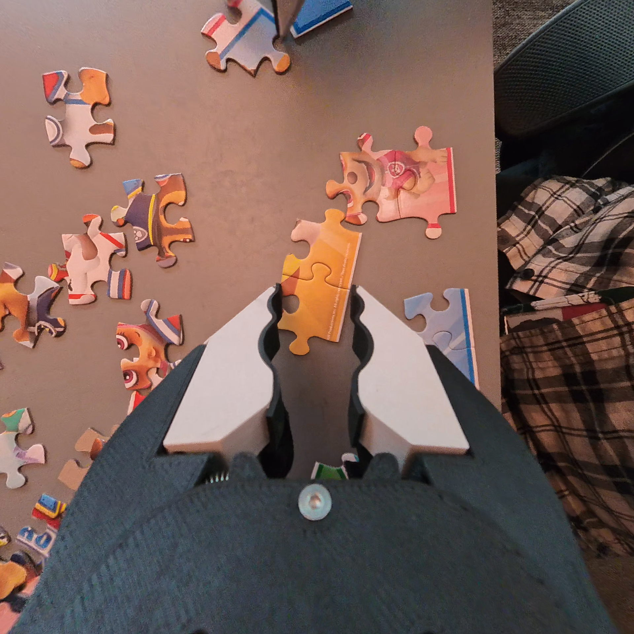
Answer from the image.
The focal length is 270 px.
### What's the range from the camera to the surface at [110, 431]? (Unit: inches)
6.0 in.

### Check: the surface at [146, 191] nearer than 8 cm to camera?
No.

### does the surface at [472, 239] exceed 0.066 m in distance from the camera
Yes.

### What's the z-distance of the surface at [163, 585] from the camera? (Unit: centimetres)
4.0 cm.

